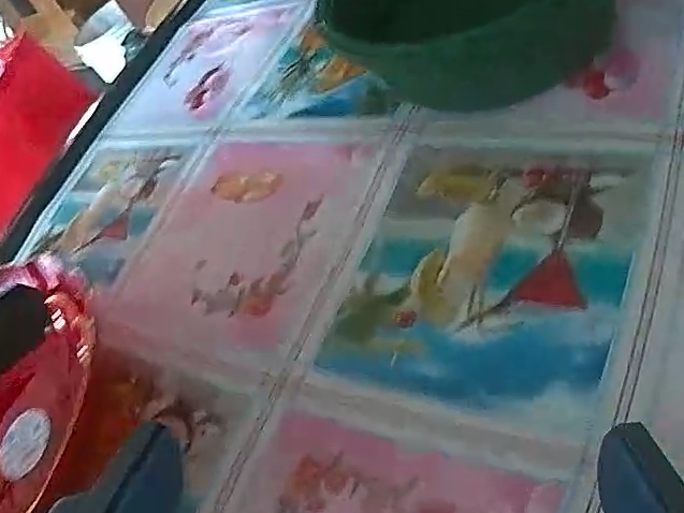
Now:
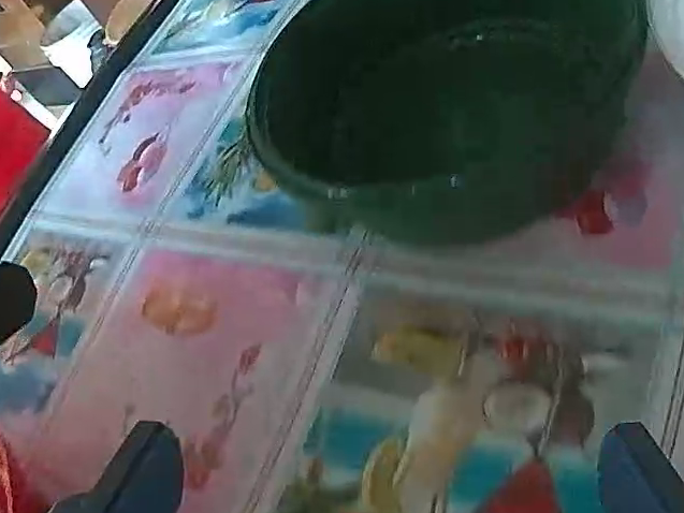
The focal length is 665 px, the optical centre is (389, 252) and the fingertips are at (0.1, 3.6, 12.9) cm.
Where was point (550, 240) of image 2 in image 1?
[561, 104]
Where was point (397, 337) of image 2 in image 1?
[439, 178]
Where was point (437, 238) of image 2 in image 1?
[471, 107]
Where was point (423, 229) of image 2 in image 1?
[459, 100]
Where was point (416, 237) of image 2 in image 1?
[453, 107]
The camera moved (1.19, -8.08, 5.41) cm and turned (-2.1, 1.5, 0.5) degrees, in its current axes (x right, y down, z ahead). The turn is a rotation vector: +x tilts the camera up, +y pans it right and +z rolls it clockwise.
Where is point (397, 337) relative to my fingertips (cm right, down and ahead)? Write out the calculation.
In image 1: (439, 178)
Lens distortion: small
With the camera's turn undone = (439, 178) rotated by (2.1, -1.5, -0.5) degrees = (421, 153)
Disparity in y = 153 - 337 = -184 px
Pixels from centre = 153 - 252 = -99 px
Depth = (focal length * move down - pixels from centre * move ahead) / disparity = (665 * (-8.08) - (-99) * 5.41) / (-184) = (-5373.2 - (-535.59)) / (-184) = -4837.61 / (-184) = 26.3 cm
Right of the camera = (x - centre x) * depth / focal length = (397 - 389) * 26.3 / 665 = 0.3 cm
Down from the camera = (y - centre y) * depth / focal length = (337 - 252) * 26.3 / 665 = 3.4 cm
Offset = (right, down, depth) - fingertips = (0.3, 3.4, 26.3) - (0.1, 3.6, 12.9) = (0.2, -0.2, 13.4) cm
Would closing now pinch that exact spot? no
